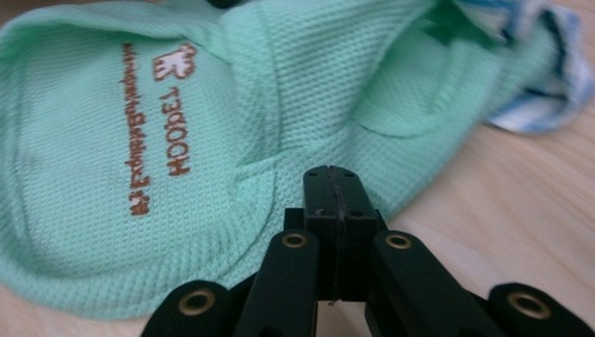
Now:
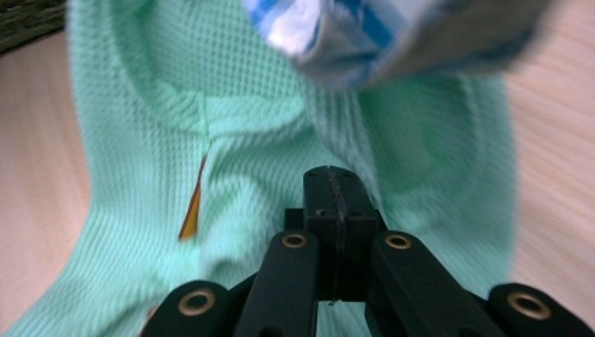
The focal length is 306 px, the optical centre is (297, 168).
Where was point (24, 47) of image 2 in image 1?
out of view
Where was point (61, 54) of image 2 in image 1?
out of view
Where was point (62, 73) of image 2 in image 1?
out of view
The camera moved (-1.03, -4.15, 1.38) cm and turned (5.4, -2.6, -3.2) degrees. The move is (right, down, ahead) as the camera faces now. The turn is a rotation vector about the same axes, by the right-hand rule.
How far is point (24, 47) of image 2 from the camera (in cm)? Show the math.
Same point in image 1: out of view, so can't triangulate
Depth by eye ≈ 21.7 cm
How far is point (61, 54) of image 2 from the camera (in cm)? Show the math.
Same point in image 1: out of view, so can't triangulate
Depth by eye ≈ 20.8 cm
